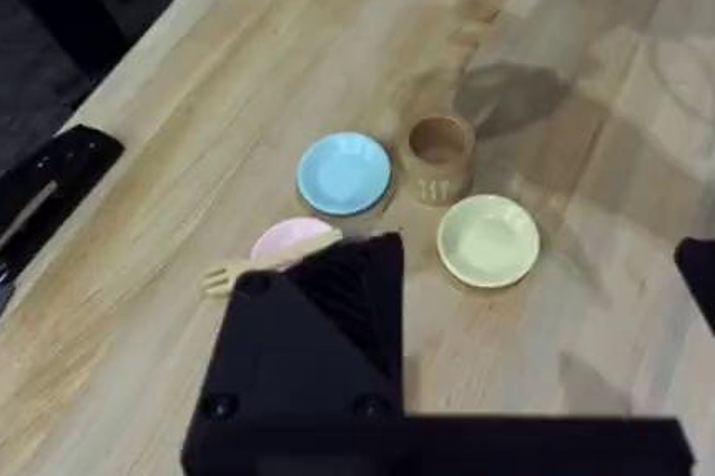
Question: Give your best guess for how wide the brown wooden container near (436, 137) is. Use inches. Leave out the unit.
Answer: 2.1

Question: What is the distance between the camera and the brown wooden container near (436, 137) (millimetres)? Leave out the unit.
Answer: 484

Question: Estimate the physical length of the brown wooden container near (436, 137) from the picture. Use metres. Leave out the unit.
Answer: 0.076

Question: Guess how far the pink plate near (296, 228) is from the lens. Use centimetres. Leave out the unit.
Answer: 49.4

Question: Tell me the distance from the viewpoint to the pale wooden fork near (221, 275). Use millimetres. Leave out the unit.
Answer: 486

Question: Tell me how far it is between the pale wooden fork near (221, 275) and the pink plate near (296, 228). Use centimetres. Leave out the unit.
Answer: 7.0

